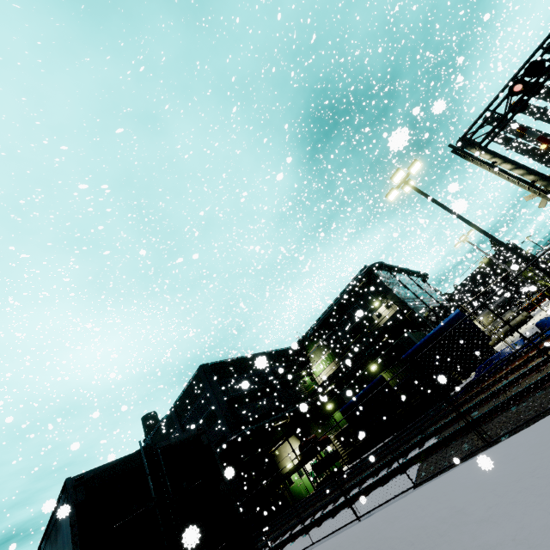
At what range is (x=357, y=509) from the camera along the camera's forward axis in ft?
24.6

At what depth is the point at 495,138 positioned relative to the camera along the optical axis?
14023 millimetres

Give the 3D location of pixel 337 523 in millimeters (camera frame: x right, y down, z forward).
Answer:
(1873, 7478, 8266)

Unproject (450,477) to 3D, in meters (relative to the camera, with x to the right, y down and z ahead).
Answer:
(3.68, 4.24, 5.76)

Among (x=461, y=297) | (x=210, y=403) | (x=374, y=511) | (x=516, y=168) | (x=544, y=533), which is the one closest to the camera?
(x=544, y=533)

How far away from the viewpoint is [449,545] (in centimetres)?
425

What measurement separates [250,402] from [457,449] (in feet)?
84.5

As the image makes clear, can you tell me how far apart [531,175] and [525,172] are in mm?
282

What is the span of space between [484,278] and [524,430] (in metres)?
69.0

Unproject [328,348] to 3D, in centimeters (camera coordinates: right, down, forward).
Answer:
(734, 1004, 3759)

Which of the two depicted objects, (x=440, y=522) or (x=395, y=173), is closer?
(x=440, y=522)

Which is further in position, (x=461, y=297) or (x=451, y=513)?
(x=461, y=297)

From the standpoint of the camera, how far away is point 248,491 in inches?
934

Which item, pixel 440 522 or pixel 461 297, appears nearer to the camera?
pixel 440 522

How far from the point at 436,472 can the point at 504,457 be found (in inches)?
77.2

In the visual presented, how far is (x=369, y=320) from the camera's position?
33.8 meters

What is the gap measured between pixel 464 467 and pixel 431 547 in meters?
1.82

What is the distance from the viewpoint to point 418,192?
49.5 ft

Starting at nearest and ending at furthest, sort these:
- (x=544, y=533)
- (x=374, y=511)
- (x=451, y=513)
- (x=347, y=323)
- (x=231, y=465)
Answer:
(x=544, y=533) → (x=451, y=513) → (x=374, y=511) → (x=231, y=465) → (x=347, y=323)

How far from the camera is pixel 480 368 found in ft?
48.1

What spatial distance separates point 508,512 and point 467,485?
128 centimetres

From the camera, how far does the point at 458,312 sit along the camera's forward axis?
14.0m

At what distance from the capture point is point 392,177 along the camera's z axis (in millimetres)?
15008
